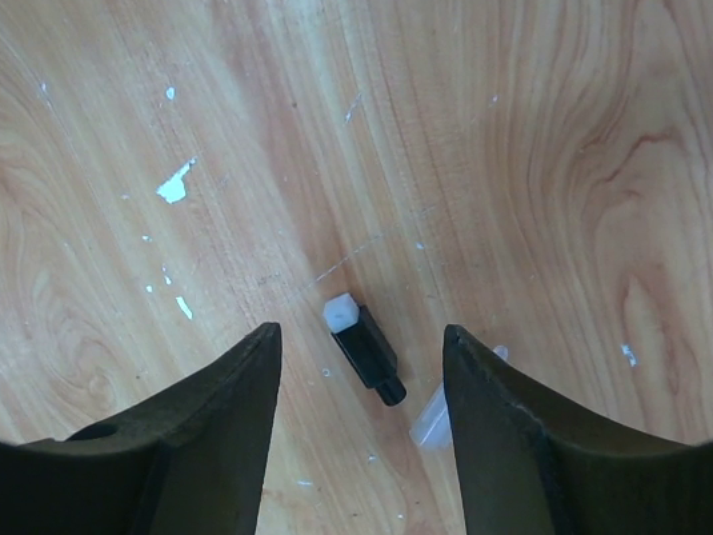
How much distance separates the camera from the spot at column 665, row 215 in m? 0.156
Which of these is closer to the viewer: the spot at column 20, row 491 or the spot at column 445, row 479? spot at column 20, row 491
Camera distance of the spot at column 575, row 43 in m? 0.142
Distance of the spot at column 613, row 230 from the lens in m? 0.159
